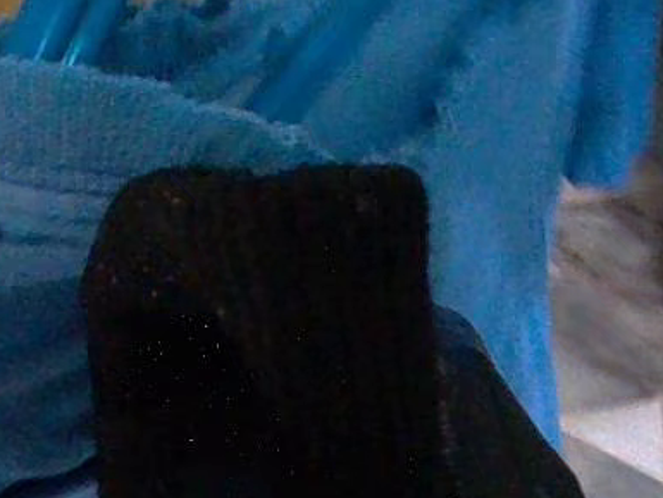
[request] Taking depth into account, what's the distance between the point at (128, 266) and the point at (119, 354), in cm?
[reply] 0.9 cm
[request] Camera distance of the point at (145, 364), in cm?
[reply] 6.4 cm
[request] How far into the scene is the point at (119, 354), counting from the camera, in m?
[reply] 0.064 m
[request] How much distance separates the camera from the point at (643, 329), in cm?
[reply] 86.6 cm
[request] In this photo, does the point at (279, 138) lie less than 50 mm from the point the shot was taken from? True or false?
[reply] False
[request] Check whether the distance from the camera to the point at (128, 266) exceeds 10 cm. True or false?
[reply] False
